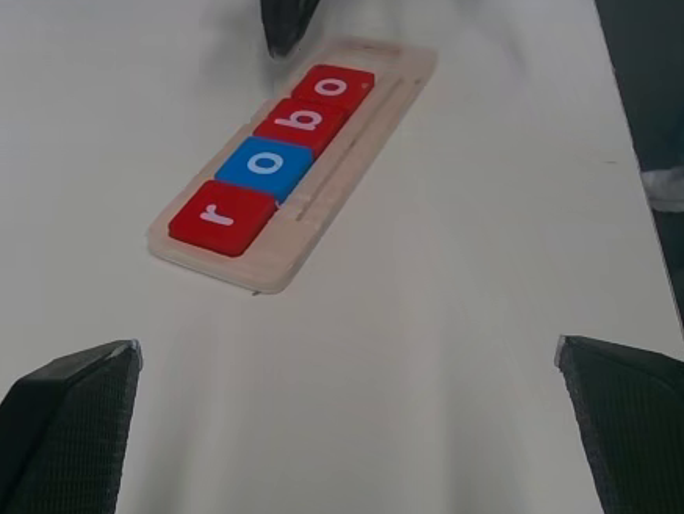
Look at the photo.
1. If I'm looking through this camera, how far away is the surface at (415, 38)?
12.7 in
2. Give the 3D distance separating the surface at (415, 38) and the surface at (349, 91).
2.4 in
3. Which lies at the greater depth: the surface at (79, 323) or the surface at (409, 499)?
The surface at (79, 323)
